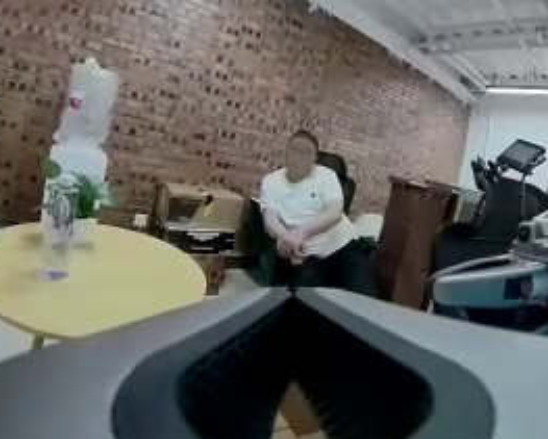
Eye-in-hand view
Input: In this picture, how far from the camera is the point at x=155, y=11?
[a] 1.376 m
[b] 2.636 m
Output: b
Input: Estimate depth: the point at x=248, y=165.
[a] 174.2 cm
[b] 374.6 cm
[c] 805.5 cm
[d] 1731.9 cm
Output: b
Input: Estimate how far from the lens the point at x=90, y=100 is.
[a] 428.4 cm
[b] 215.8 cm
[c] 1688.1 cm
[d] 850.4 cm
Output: b
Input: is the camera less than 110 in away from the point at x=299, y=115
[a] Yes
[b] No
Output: b
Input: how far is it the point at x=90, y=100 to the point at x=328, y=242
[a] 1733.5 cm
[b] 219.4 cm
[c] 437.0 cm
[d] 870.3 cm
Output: b
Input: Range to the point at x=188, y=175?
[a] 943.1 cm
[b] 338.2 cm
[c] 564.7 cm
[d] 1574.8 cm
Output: b
